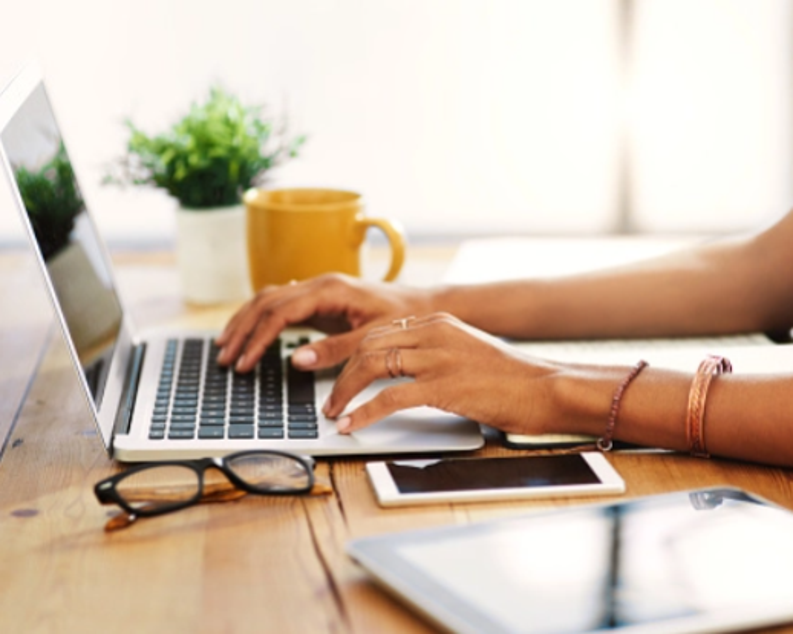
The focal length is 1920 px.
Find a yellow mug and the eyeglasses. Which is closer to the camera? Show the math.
Yellow mug: at (311, 235), depth ≈ 143.8 cm
Eyeglasses: at (204, 483), depth ≈ 105.3 cm
Comparison: 105.3 < 143.8
Closer: eyeglasses
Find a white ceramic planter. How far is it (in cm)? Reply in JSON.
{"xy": [213, 254], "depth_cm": 151.3}
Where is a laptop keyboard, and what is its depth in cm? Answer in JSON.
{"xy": [231, 397], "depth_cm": 121.5}
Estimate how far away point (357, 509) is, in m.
1.050
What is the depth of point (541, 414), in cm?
113.7
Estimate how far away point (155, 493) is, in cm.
104.6
